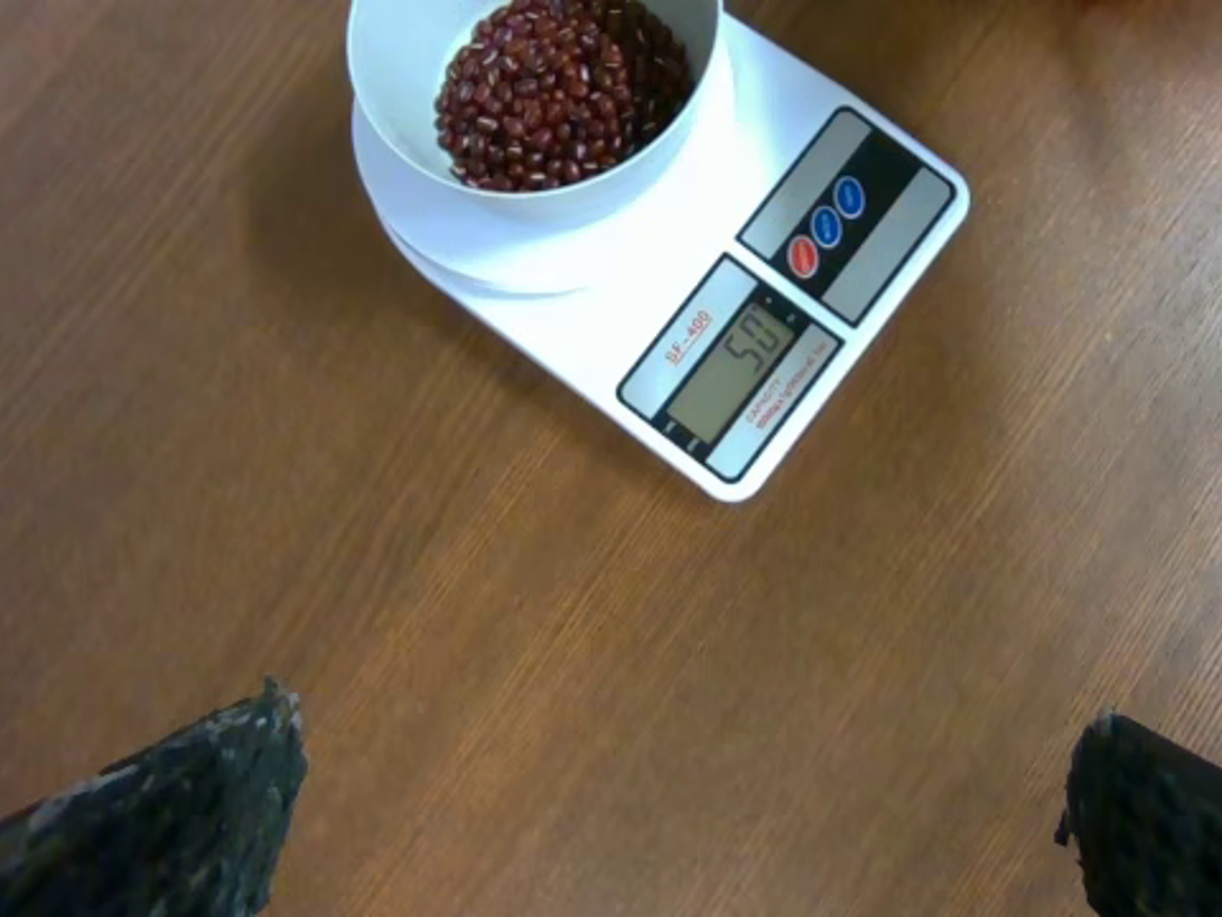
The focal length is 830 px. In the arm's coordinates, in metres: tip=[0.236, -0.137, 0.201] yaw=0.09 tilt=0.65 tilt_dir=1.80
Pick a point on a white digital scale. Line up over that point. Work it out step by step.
White digital scale: pixel (734, 284)
Where the gripper would land: (758, 661)
Error right in the image ≈ -0.007 m
Error up in the image ≈ 0.136 m
Image right, in the arm's axes = (cos(yaw), sin(yaw)) = (cos(0.09), sin(0.09)) = (0.996, 0.090)
Image up, in the arm's axes = (-sin(yaw), cos(yaw)) = (-0.090, 0.996)
Move = error right · image right + error up · image up = -0.007 · (0.996, 0.090) + 0.136 · (-0.090, 0.996) = (-0.019, 0.135) m
Target = tip + move = (0.236, -0.137) + (-0.019, 0.135) = (0.217, -0.002) m
Length of the move = √((-0.019)² + 0.135²) = 0.136 m
Lined up to begin with (within 0.02 m)? 0.136 ≥ 0.02, so no
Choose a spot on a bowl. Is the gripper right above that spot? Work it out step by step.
Bowl: pixel (406, 54)
Where the gripper would land: (758, 661)
Error right in the image ≈ -0.117 m
Error up in the image ≈ 0.204 m
Image right, in the arm's axes = (cos(yaw), sin(yaw)) = (cos(0.09), sin(0.09)) = (0.996, 0.090)
Image up, in the arm's axes = (-sin(yaw), cos(yaw)) = (-0.090, 0.996)
Move = error right · image right + error up · image up = -0.117 · (0.996, 0.090) + 0.204 · (-0.090, 0.996) = (-0.135, 0.193) m
Target = tip + move = (0.236, -0.137) + (-0.135, 0.193) = (0.101, 0.056) m
Length of the move = √((-0.135)² + 0.193²) = 0.236 m
Lined up (within 0.02 m)? 0.236 ≥ 0.02, so no
